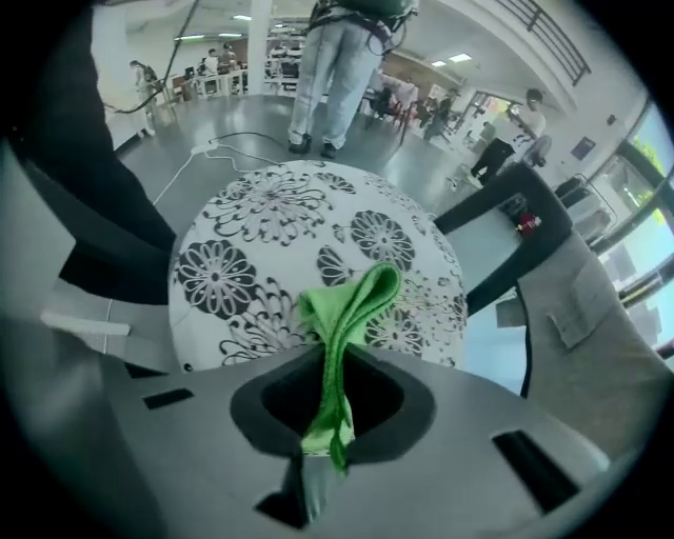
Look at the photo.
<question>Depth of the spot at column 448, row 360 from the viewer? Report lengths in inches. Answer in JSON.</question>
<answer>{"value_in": 6.1}</answer>
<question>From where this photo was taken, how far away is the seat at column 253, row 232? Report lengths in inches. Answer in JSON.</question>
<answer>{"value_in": 6.5}</answer>
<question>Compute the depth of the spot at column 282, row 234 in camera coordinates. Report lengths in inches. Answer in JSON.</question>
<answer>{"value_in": 6.9}</answer>
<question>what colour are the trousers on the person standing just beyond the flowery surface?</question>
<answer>light blue-grey</answer>
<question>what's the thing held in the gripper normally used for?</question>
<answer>wiping and cleaning</answer>
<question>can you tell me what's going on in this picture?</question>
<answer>a gripper is holding a folded cloth over a round surface with a flower pattern, in a big bright room with people in the background.</answer>
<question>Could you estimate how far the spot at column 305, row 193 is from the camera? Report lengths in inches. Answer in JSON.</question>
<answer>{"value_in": 8.0}</answer>
